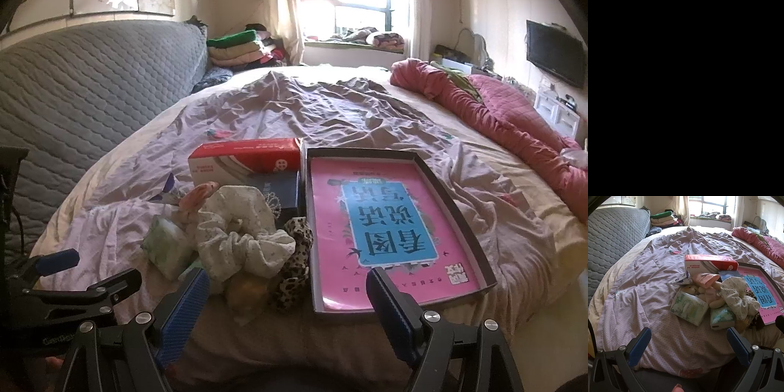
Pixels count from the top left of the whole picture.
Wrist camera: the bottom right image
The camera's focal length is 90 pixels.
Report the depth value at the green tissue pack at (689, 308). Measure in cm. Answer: The camera is 20.1 cm from the green tissue pack at (689, 308).
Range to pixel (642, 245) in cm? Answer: 67.2 cm, roughly.
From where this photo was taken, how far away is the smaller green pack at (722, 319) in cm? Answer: Approximately 17.3 cm.
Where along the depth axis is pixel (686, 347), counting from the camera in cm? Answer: About 17.2 cm.
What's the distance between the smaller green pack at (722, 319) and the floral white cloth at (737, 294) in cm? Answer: Looks like 5.9 cm.
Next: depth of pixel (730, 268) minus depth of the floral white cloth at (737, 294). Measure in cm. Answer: Depth difference is 10.8 cm.
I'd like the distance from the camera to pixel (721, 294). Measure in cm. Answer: The camera is 20.2 cm from pixel (721, 294).
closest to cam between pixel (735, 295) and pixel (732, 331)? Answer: It's pixel (732, 331).
